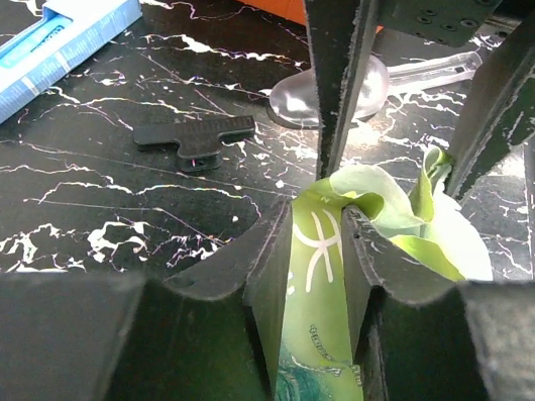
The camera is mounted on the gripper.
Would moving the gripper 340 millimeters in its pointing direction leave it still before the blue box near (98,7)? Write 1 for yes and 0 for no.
0
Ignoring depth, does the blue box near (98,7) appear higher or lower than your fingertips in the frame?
higher
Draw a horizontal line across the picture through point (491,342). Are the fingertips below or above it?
above
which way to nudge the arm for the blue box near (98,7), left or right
left
